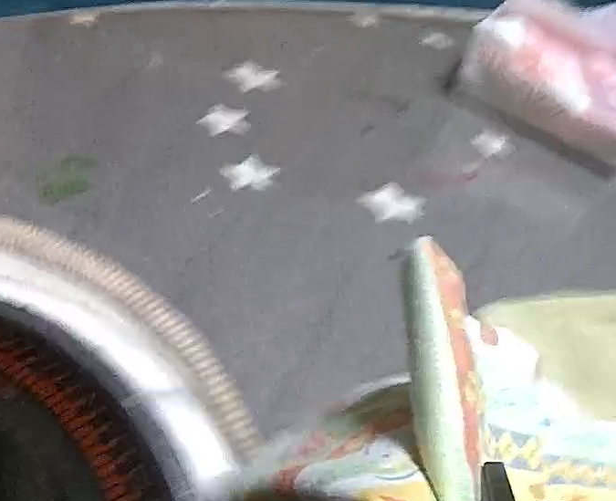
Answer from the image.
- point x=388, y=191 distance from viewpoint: 13.7 in
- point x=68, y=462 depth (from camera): 8.6 in
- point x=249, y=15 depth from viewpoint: 18.2 in
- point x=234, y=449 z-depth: 9.1 in
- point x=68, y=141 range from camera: 13.0 in
